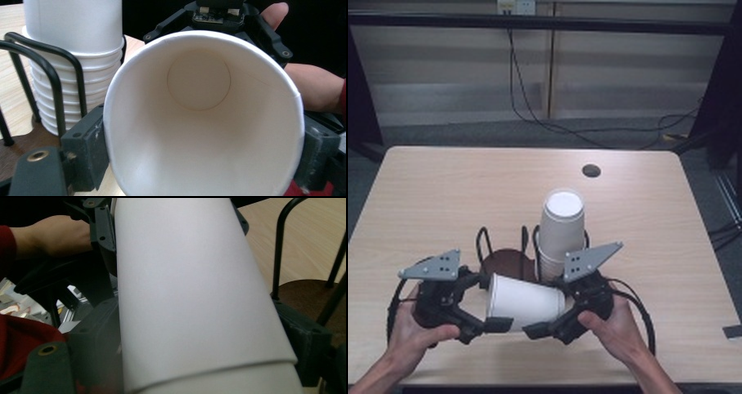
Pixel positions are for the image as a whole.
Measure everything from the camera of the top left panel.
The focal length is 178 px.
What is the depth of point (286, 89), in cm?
6.6
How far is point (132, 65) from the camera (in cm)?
6.7
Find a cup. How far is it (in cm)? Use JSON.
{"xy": [200, 122], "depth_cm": 14.0}
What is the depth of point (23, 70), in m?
0.17
